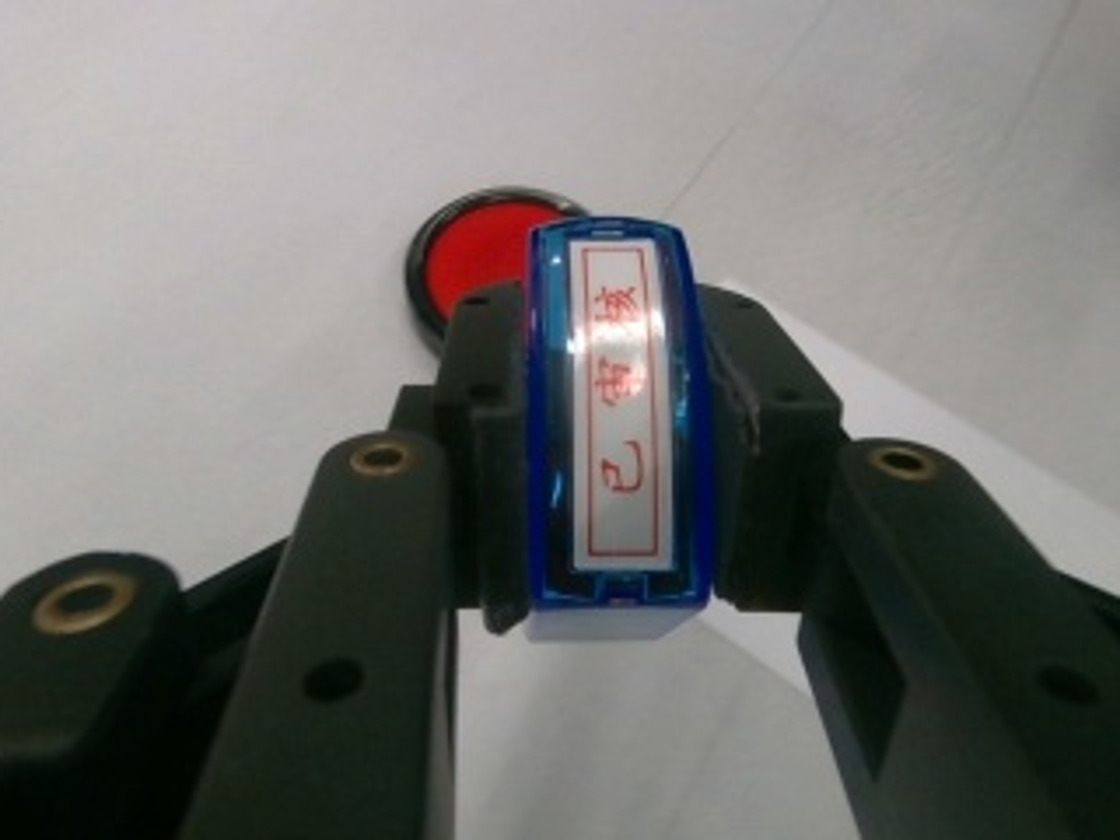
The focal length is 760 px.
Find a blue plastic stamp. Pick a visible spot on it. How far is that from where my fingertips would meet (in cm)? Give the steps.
Where the fingertips would meet: pixel (583, 387), depth: about 10.8 cm
Blue plastic stamp: pixel (617, 379), depth: about 9.8 cm
Ahead = object depth - fingertip depth = 9.8 - 10.8 = -1.0 cm
Right of the fingertips: about 0.4 cm
Down from the fingertips: about -0.1 cm
Total distance = sqrt(ahead^2 + right^2 + down^2) = sqrt((-1.0)^2 + 0.4^2 + (-0.1)^2) = 1.1 cm
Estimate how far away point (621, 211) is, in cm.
26.3
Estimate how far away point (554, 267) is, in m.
0.105
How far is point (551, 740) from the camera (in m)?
0.183
